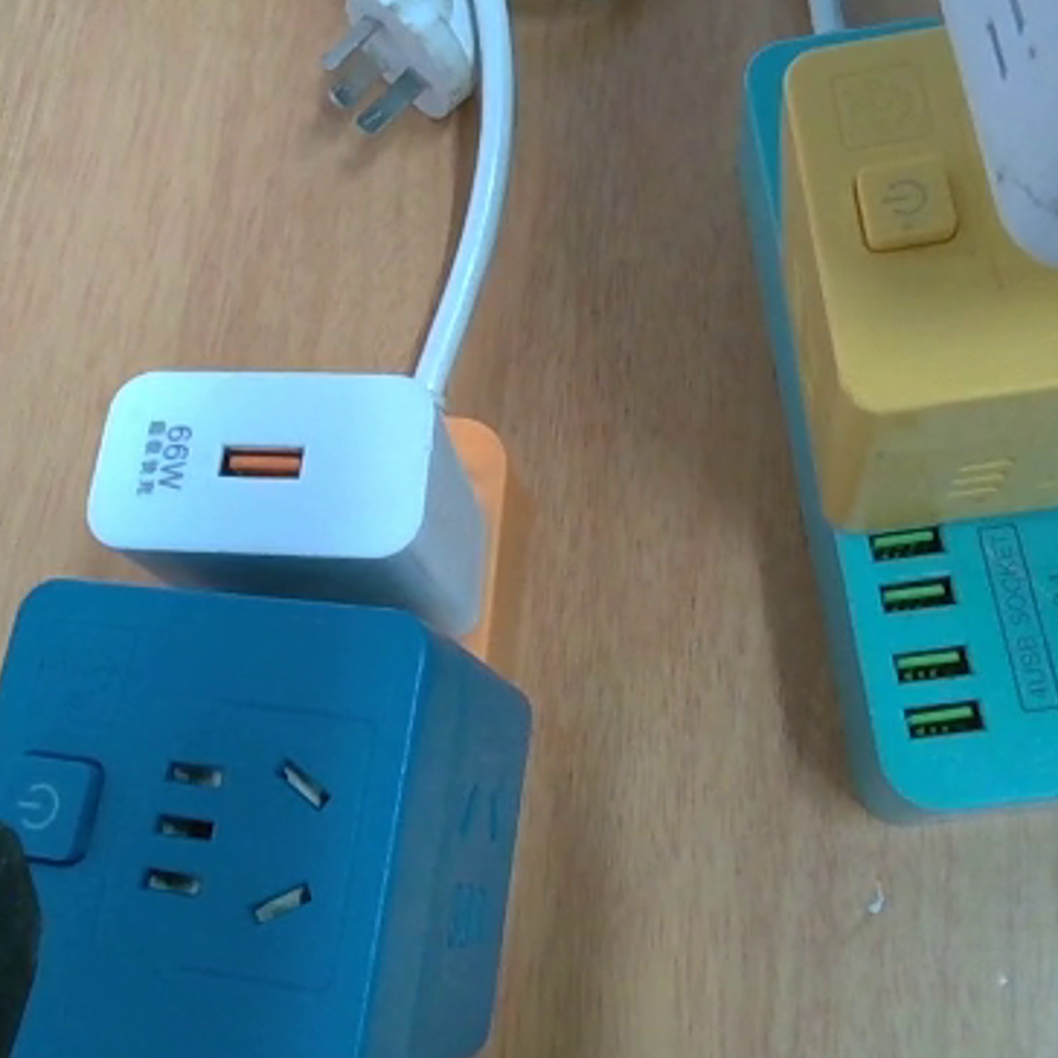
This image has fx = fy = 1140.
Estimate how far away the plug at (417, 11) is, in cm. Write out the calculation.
Real size ≈ 2.9 cm
Endpoints: (347, 11), (472, 11)
Size in pixels = 472 − 347 = 125 px
Depth = focal length × real size / size in pixels = 1140 × 2.9 / 125 = 26.4 cm
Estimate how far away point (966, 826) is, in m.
0.213
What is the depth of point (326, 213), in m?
0.274
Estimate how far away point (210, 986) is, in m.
0.131
